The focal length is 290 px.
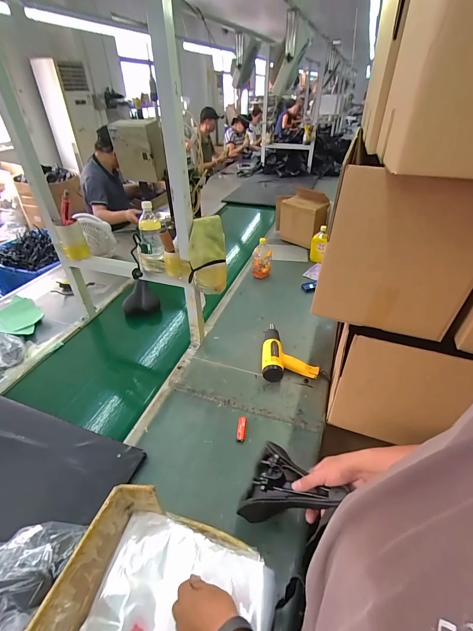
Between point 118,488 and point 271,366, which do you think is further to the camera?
point 271,366

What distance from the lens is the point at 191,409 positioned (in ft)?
3.032

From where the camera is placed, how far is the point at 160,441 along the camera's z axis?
2.754 ft

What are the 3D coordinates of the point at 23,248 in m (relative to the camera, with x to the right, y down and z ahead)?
(-1.349, -0.425, 1.870)

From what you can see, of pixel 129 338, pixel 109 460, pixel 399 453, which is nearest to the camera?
pixel 399 453

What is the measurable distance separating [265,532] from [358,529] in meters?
0.461

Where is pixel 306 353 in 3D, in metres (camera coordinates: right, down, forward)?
(0.261, 0.140, 1.094)

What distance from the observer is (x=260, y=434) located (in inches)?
33.37

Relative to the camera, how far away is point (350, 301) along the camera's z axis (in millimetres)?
707

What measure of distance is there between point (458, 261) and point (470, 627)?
613mm

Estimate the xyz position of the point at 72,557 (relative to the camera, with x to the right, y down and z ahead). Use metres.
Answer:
(-0.255, 0.376, 0.460)

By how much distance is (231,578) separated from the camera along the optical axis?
1.783 ft

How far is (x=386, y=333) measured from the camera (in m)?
0.700

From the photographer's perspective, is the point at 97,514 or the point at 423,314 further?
the point at 423,314

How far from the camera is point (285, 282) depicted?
1502 millimetres

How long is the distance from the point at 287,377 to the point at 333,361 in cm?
19.0

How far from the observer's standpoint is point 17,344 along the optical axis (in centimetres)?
114.0

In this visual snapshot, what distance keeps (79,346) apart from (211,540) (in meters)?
1.094

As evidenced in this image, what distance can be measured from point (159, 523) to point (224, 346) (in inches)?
24.89

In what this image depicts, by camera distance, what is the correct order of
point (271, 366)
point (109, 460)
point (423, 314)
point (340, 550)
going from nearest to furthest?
point (340, 550)
point (423, 314)
point (109, 460)
point (271, 366)

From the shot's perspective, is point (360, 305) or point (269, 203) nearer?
point (360, 305)

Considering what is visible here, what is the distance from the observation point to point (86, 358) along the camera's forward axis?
1.404m

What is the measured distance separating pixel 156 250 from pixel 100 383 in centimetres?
80.1
